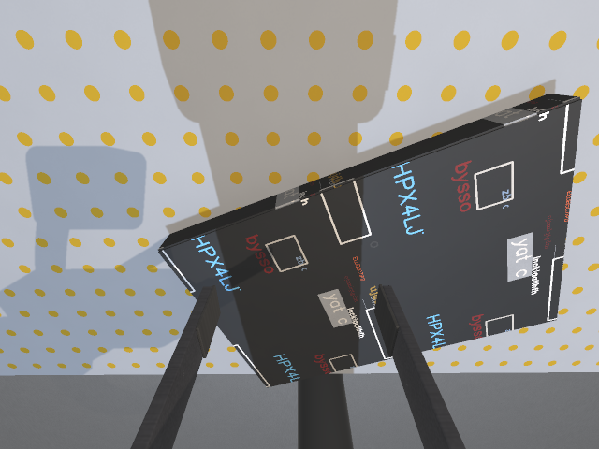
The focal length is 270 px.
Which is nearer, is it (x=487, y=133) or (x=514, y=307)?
(x=487, y=133)

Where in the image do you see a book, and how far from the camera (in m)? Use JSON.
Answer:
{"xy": [402, 229], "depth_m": 0.156}

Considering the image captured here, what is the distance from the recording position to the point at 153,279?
198 millimetres

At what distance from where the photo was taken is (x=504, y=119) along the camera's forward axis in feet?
0.437

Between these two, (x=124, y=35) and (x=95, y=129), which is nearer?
(x=124, y=35)

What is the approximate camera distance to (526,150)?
13.4cm

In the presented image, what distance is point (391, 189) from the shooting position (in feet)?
0.473

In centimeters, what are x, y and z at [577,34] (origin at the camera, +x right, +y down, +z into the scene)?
(12.8, -8.8, 12.6)

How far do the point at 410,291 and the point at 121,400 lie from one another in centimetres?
188.6

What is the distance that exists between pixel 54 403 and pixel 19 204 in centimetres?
200.8

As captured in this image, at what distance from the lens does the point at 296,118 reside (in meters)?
0.144

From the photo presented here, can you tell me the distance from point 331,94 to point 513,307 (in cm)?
18.6

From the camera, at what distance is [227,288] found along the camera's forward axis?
0.178 m

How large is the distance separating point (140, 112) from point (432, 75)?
0.488 feet

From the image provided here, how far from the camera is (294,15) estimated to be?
0.401 feet

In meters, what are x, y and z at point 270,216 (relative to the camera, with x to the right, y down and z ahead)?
(-0.016, -0.004, 0.152)

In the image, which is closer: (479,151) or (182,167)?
(479,151)

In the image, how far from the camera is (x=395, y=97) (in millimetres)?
139
